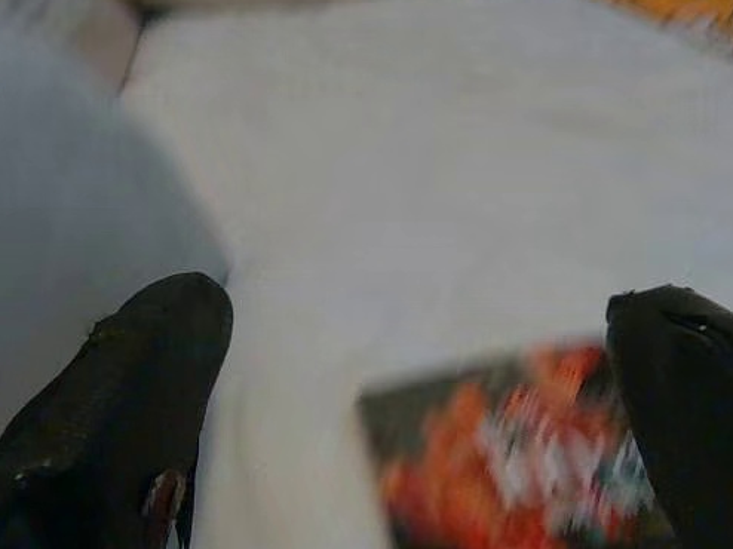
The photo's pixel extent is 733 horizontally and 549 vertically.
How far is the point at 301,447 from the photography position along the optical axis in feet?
0.99

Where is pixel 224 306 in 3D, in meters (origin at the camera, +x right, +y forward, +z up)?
(-0.024, 0.105, -0.006)

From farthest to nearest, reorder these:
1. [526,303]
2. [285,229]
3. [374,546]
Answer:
[285,229] → [526,303] → [374,546]

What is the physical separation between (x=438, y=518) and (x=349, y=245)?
220 mm

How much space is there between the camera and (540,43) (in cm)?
78.7

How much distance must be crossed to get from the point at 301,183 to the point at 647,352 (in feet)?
1.48

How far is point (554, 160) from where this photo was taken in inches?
20.83

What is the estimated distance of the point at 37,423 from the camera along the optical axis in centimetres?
6.3

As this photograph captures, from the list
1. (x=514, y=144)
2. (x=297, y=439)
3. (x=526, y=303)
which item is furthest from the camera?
(x=514, y=144)

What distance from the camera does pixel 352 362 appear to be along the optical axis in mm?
349

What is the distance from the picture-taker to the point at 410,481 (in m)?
0.28

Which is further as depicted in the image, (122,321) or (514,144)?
(514,144)

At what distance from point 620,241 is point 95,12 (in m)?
0.71

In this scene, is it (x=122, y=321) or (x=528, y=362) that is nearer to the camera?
(x=122, y=321)

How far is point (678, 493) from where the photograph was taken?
0.262ft

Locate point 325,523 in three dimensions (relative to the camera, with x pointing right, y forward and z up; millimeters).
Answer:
(-18, 270, -110)

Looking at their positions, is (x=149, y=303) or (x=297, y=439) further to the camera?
(x=297, y=439)

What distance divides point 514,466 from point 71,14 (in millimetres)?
708

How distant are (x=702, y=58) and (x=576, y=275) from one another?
46.1 cm

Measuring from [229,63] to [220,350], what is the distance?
0.76 m

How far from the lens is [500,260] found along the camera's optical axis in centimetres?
42.1

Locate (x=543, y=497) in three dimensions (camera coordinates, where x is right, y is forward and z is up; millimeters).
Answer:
(79, 271, -99)

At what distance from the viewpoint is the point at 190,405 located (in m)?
0.09
